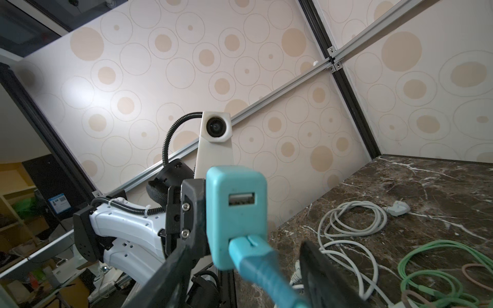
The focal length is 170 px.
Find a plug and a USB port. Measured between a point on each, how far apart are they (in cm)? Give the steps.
Plug: at (399, 209), depth ≈ 42.2 cm
USB port: at (238, 199), depth ≈ 7.9 cm
Gap across the image ≈ 39.4 cm
Depth gap = 42.2 − 7.9 = 34.3 cm
Total distance = √(gap across the image² + depth gap²) = √(39.4² + 34.3²) = 52.2 cm
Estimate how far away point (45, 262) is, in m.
0.652
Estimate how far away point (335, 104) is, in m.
0.739
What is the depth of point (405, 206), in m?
0.416
